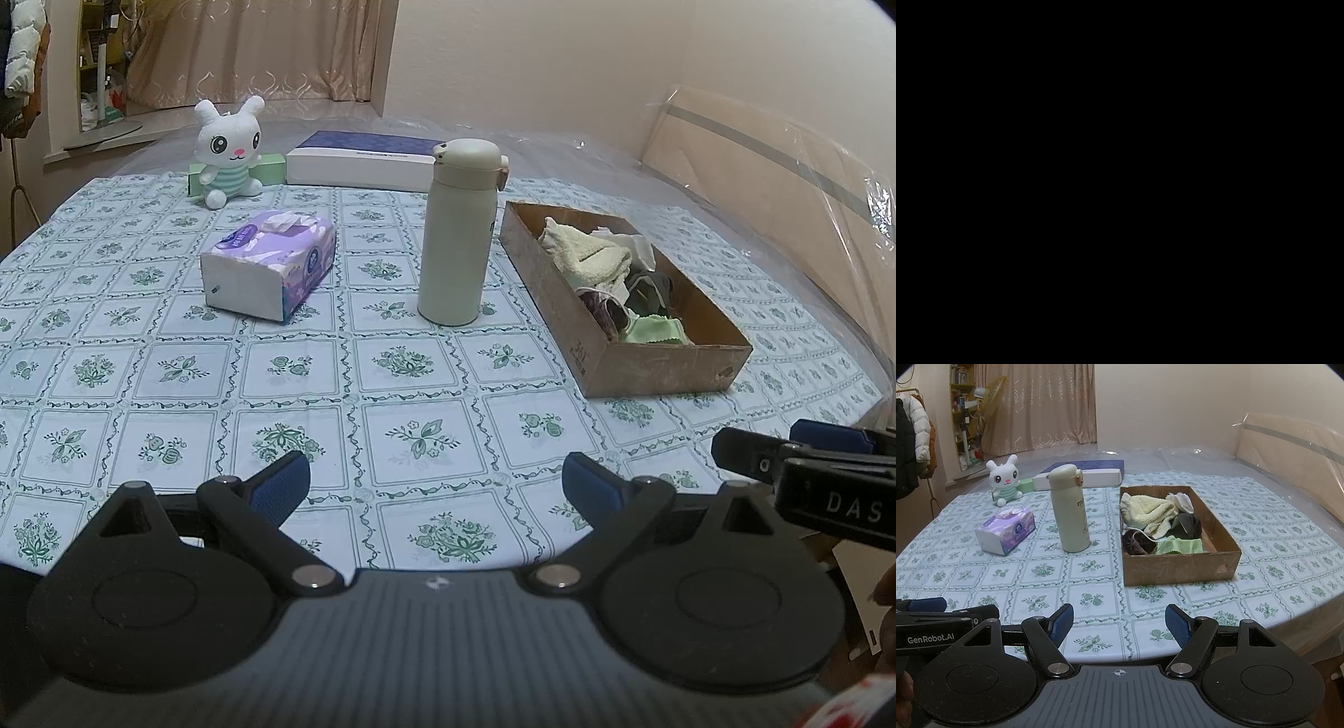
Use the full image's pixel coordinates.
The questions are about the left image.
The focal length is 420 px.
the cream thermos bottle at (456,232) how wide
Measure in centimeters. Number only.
6.6
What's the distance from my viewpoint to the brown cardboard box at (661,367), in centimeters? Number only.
36.1
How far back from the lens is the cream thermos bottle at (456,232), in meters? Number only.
0.374
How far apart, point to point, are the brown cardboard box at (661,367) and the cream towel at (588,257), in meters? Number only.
0.193
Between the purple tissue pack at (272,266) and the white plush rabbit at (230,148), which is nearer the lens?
purple tissue pack
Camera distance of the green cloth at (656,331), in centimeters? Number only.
37.3
